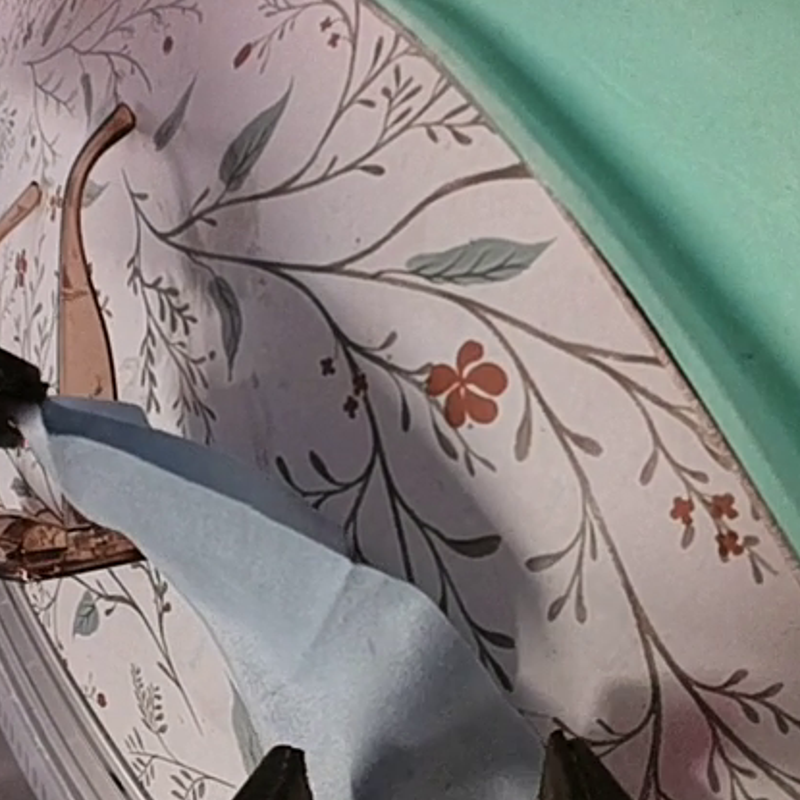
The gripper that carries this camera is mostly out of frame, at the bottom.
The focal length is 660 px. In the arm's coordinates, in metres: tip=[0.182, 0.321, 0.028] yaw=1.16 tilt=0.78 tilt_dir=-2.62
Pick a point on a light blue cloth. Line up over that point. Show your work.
Light blue cloth: at (351, 671)
Spot straight below the gripper: (466, 746)
Offset right in the picture: about -0.016 m
Offset up in the picture: about 0.014 m
Picture right, in the arm's axes = (cos(yaw), sin(yaw)) = (cos(1.16), sin(1.16)) = (0.399, 0.917)
Picture up, in the arm's axes = (-sin(yaw), cos(yaw)) = (-0.917, 0.399)
Move = offset right * picture right + offset up * picture up = -0.016 * (0.399, 0.917) + 0.014 * (-0.917, 0.399) = (-0.019, -0.009) m
Target = tip + move = (0.182, 0.321) + (-0.019, -0.009) = (0.163, 0.312) m
Distance to move = sqrt((-0.019)^2 + (-0.009)^2) = 0.021 m
Lined up to begin with (within 0.02 m)? 0.021 >= 0.02, so no
